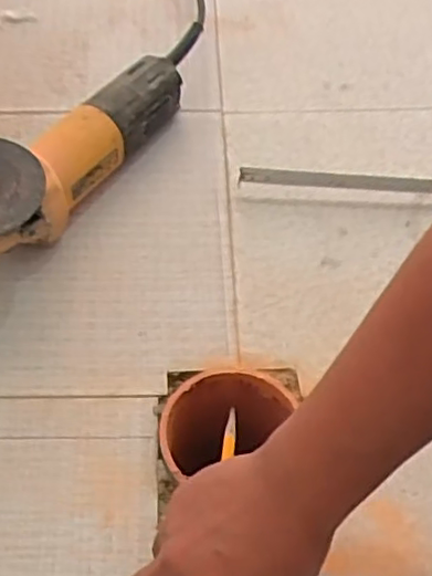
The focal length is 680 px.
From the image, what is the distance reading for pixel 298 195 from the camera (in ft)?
2.044

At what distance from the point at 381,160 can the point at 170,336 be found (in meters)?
0.268

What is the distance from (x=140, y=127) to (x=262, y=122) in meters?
0.133

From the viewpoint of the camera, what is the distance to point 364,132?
0.673 metres

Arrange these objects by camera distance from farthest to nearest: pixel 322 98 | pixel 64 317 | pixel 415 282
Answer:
pixel 322 98 → pixel 64 317 → pixel 415 282

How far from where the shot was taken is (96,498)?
0.471 metres

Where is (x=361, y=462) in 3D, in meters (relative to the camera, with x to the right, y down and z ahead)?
(0.072, 0.087, 0.337)

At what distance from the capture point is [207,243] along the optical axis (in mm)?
594

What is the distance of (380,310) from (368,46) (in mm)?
481

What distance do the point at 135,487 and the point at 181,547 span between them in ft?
0.390

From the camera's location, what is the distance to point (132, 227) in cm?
59.7

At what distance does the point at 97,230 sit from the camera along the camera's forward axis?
59.2 centimetres

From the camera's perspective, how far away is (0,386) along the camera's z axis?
51.2cm

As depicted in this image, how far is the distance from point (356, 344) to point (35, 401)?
27.4 centimetres

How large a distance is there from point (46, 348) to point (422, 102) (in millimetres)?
438

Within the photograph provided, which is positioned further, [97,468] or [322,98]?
[322,98]

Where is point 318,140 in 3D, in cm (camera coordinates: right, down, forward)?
(9.7, -13.9, 66.5)

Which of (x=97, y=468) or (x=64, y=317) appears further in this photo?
(x=64, y=317)

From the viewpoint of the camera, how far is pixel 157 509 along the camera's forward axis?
1.543 feet

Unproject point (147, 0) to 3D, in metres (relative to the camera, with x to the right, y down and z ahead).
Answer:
(-0.076, -0.315, 0.763)

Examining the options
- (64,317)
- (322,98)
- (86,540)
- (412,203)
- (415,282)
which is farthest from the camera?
(322,98)

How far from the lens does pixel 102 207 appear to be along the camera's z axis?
605 mm

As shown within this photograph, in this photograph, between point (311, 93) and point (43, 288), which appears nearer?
point (43, 288)
